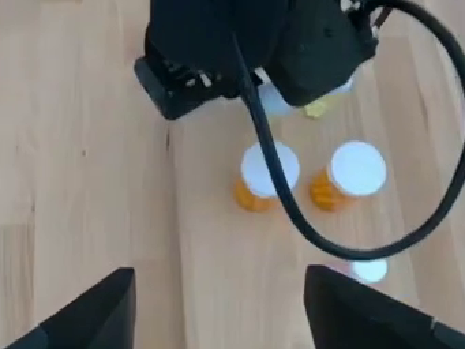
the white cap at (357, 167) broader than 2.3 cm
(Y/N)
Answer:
Y
